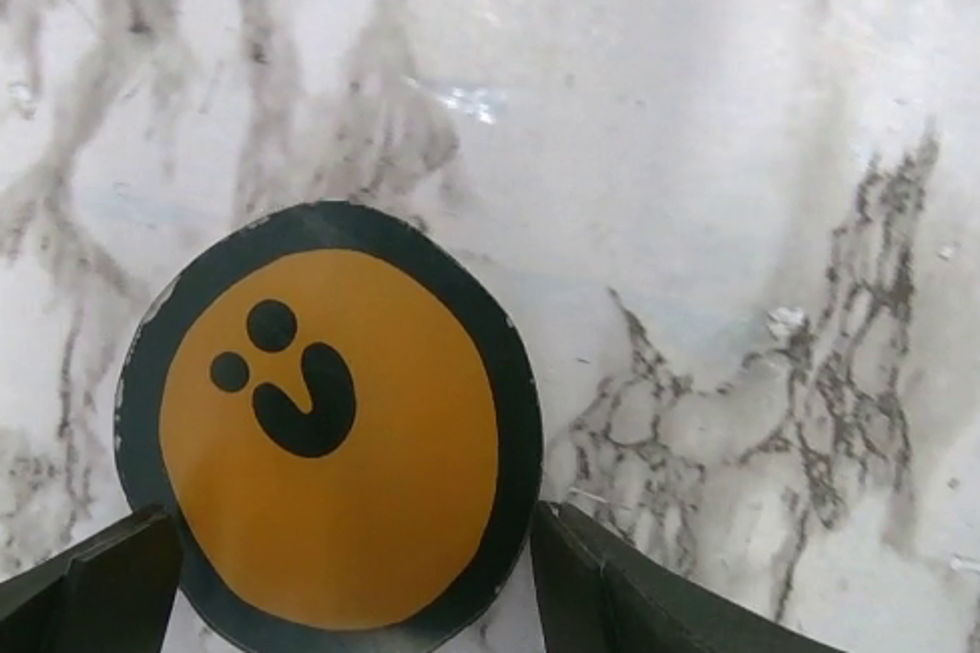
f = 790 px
(1) i wonder if the marked coaster located at column 328, row 408 is wider than 100 mm
True or false?
Solution: False
(2) What's the distance from my viewpoint to the marked coaster located at column 328, row 408?
Solution: 140 mm
